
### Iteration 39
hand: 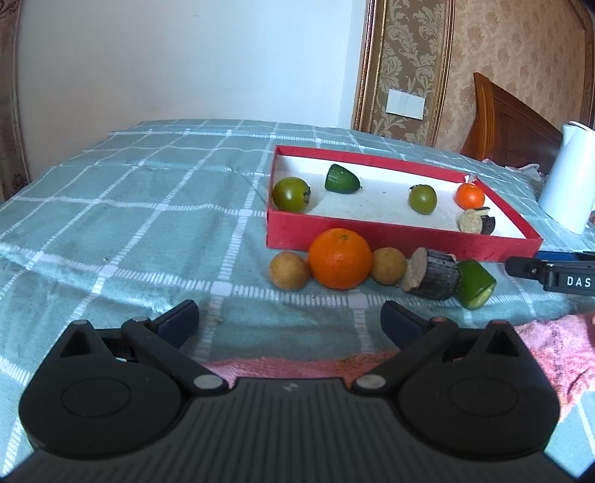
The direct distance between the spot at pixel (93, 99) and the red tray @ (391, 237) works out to 98.1 centimetres.

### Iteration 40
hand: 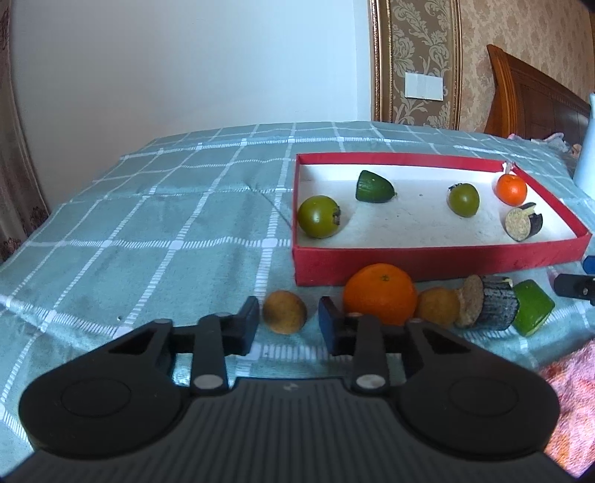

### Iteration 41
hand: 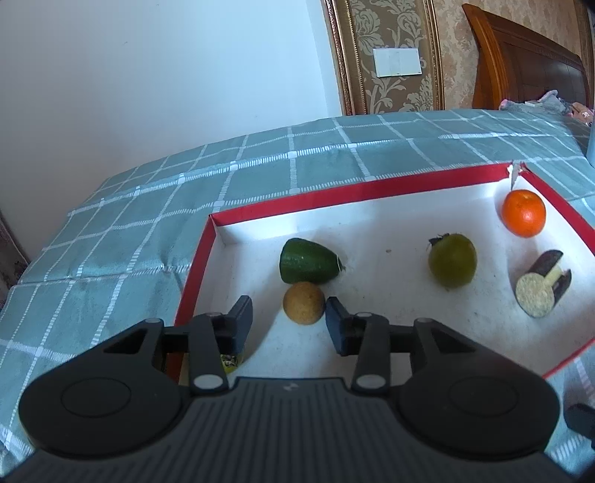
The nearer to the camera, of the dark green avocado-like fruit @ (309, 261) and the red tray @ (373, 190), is the dark green avocado-like fruit.
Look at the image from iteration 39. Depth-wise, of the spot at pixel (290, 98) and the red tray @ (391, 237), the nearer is the red tray @ (391, 237).

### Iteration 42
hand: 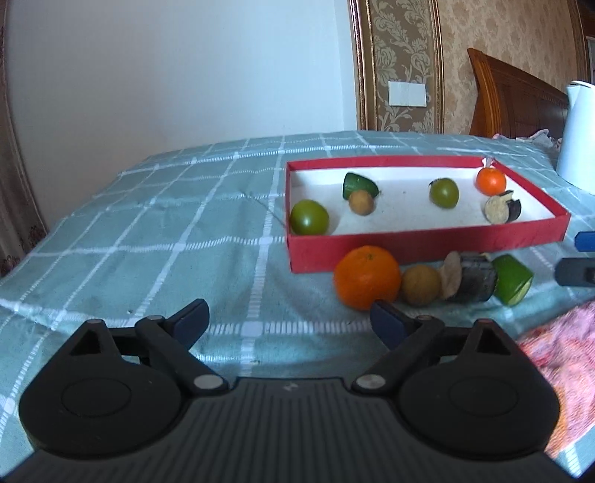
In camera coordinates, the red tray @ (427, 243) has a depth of 19.6 centimetres.

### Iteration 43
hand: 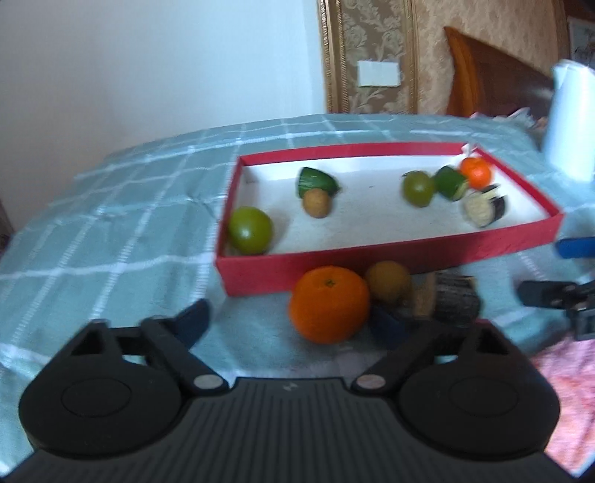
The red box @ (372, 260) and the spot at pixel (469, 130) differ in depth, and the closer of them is the red box @ (372, 260).
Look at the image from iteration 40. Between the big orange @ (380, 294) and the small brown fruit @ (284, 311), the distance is 5.2 centimetres.
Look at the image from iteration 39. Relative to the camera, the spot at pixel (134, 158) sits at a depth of 37.5 centimetres.
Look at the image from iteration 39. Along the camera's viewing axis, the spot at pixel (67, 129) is 68.3 centimetres out.
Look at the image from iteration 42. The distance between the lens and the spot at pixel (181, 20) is 62.9 centimetres.
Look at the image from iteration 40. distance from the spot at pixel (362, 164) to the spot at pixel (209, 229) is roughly 19.4 centimetres
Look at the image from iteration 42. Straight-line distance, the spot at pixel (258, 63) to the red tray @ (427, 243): 82.0 centimetres.
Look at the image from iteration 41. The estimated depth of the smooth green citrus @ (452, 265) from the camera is 15.3 centimetres.
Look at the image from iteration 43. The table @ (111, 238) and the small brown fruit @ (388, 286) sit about 27.1 centimetres from each other.
